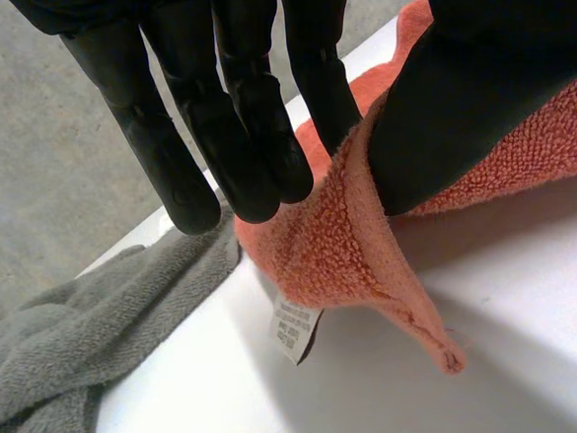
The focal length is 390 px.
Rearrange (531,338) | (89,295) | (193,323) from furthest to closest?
1. (89,295)
2. (193,323)
3. (531,338)

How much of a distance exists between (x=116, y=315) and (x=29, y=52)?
1.545 feet

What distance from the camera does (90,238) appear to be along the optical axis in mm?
623

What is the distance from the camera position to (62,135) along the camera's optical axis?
0.576 m

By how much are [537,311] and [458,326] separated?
2.8cm

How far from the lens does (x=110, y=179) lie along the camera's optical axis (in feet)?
2.016

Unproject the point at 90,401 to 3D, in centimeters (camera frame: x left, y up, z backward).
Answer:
(12.9, -12.1, -25.2)

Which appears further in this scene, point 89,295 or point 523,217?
point 89,295

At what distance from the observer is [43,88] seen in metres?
0.555

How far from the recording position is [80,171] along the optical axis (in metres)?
0.595

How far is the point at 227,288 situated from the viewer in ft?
0.906

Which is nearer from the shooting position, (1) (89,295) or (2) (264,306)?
(2) (264,306)

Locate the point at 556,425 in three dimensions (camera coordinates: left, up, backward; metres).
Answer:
(-0.075, -0.059, -0.105)

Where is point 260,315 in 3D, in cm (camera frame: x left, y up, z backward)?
(1.6, -5.8, -22.9)

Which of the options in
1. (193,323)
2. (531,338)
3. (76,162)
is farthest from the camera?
(76,162)

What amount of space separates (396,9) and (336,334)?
2.389 feet

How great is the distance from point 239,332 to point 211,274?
2.79 inches

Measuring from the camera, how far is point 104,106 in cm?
58.8

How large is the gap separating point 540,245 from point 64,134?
0.619 meters

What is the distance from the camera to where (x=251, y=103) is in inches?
5.39

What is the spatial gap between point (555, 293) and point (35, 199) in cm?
65.4

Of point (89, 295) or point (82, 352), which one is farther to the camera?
point (89, 295)

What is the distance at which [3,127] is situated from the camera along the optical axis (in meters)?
0.549
